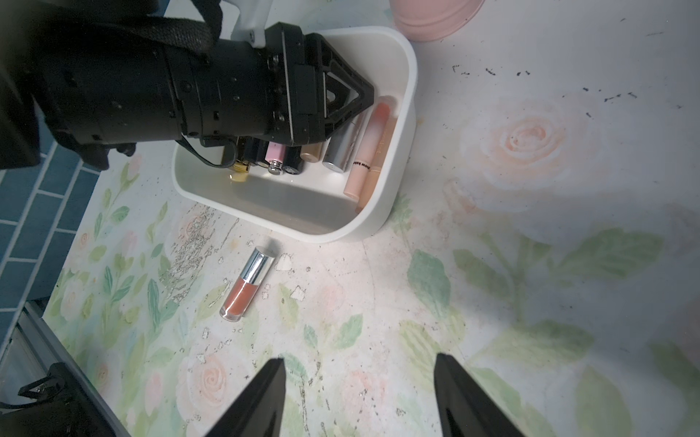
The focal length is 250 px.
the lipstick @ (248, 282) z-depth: 25.3 centimetres
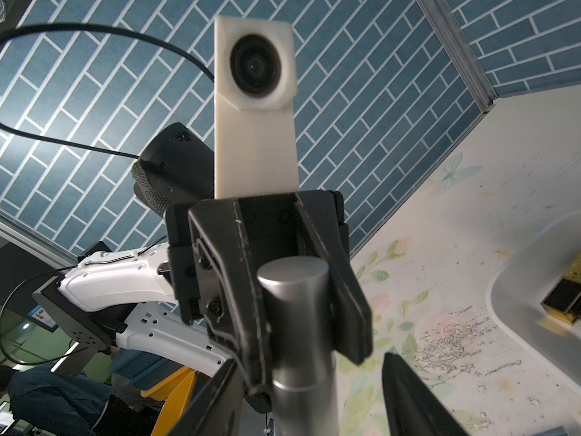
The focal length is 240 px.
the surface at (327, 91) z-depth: 60.1 centimetres
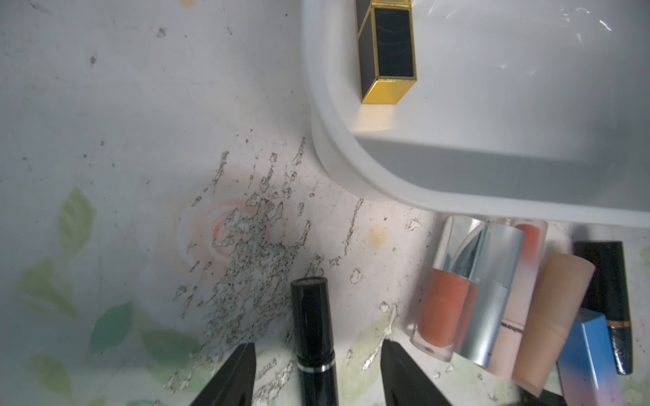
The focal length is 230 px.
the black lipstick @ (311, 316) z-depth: 11.4 centimetres
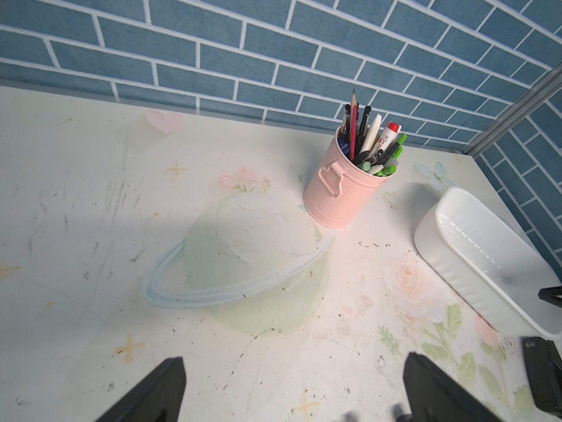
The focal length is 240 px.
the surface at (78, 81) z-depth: 38.4 centimetres
